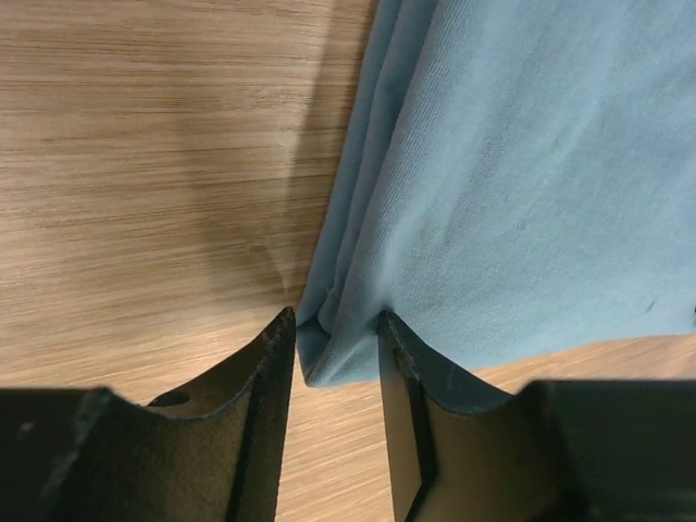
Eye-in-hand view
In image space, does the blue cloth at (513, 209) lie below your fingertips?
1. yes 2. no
2
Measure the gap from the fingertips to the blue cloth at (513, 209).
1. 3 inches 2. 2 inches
1
